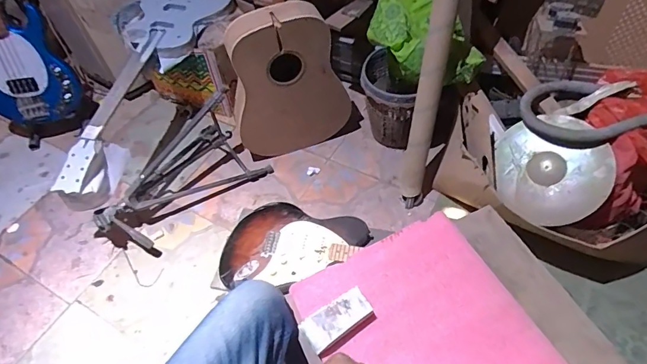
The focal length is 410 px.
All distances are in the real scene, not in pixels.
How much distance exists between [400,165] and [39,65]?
1.267 m

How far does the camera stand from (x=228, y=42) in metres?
1.132

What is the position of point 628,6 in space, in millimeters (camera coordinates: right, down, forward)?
(892, -513, 1200)

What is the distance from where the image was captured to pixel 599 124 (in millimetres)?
1066

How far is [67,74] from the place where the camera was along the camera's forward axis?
1.452 meters

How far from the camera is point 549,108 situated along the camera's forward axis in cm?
119.9

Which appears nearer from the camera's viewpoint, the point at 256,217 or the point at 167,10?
the point at 256,217

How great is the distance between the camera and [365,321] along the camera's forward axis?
686mm

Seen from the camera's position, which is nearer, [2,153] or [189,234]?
[189,234]

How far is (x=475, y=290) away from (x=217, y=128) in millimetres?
1146

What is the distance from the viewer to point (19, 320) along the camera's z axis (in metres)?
1.160

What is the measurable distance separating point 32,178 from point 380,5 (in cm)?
130.8

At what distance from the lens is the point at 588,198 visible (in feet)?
3.354

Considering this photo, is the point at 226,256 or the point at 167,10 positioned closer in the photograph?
the point at 226,256

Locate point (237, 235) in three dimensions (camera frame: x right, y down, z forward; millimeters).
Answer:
(-264, 163, 1260)

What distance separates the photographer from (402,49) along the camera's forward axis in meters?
1.138

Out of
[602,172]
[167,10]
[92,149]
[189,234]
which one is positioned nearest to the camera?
[602,172]

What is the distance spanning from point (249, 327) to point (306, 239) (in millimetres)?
592

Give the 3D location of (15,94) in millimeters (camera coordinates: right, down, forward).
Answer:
(-1081, -306, 1440)

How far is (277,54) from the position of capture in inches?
45.80

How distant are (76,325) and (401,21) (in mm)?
1242

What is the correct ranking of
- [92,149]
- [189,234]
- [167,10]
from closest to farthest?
[92,149] < [189,234] < [167,10]

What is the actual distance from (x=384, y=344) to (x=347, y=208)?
64.8 centimetres
